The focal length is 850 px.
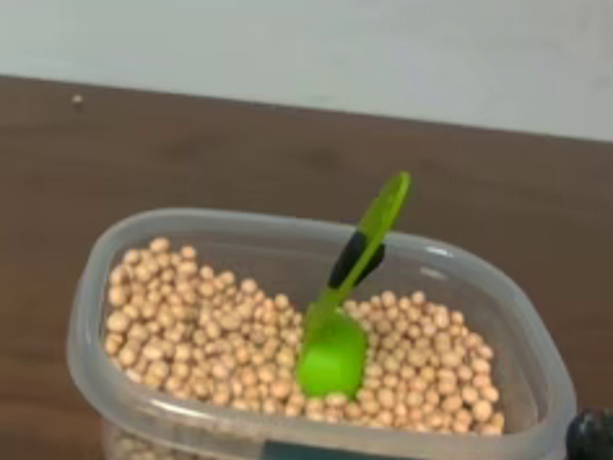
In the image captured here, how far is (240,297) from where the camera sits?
1.062 feet

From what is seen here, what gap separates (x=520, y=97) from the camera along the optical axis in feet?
2.08

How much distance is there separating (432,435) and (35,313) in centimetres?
19.8

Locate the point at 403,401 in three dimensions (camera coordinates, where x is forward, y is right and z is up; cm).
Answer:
(29.9, 3.1, -5.8)

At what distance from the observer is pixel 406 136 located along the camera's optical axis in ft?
2.00

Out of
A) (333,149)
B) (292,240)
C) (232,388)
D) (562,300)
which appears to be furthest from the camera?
(333,149)

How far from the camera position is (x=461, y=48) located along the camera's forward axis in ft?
2.00

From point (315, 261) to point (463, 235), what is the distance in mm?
183

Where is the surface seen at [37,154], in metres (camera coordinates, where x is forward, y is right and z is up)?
(0.494, -0.163, 0.046)

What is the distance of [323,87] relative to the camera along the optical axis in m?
0.61

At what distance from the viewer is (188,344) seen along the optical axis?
285 mm

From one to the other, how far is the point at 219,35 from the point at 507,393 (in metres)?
0.36

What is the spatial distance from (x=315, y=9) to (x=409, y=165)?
123 millimetres

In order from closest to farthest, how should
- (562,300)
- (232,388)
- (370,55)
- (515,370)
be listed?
(232,388)
(515,370)
(562,300)
(370,55)

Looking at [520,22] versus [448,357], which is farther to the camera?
[520,22]

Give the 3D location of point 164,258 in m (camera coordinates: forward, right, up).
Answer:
(0.310, -0.053, -0.011)

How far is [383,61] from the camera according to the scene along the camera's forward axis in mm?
608

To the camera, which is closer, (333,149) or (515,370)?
(515,370)

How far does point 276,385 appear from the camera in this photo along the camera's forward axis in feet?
0.95

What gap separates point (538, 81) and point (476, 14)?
0.228ft

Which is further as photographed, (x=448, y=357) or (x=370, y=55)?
(x=370, y=55)

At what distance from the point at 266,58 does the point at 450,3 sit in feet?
0.41

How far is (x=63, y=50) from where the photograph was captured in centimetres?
57.3
